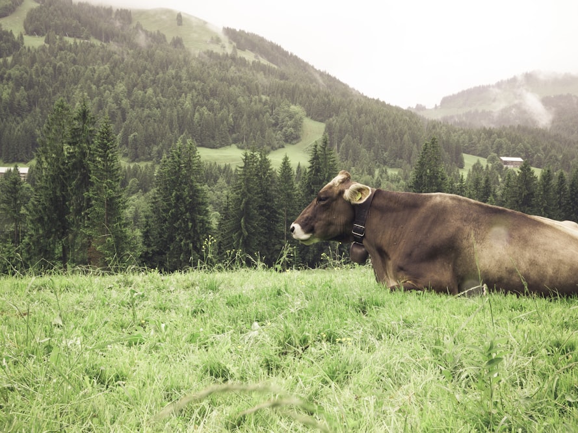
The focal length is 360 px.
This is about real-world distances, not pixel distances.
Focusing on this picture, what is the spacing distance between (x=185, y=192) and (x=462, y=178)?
5207 cm

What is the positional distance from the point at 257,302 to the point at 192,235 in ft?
126

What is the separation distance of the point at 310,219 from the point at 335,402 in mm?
4802

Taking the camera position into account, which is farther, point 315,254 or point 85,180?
point 315,254

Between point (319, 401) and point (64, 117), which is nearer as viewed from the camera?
point (319, 401)

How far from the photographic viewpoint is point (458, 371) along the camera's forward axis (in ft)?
8.59

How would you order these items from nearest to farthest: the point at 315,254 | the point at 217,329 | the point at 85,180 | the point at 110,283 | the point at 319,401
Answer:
the point at 319,401 < the point at 217,329 < the point at 110,283 < the point at 85,180 < the point at 315,254

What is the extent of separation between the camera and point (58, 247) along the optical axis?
109 feet

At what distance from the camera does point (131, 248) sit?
30987 mm

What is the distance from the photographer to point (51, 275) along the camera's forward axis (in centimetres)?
683

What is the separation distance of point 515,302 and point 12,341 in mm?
5340

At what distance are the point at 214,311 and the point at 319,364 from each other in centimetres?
185

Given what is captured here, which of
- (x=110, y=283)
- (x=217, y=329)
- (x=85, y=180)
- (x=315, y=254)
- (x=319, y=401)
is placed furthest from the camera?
(x=315, y=254)

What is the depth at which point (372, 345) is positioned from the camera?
3.23 m

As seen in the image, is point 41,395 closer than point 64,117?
Yes

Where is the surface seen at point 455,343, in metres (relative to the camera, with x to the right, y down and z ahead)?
(1.43, 1.09, 3.10)

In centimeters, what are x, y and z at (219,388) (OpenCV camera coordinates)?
(-26, 64, 133)

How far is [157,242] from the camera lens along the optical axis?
42194mm

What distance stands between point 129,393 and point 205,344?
1048 millimetres

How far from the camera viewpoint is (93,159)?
34700mm

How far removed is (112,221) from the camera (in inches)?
1272

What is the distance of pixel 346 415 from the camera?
7.23 feet

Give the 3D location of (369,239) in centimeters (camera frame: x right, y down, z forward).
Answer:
(145, 41, 647)
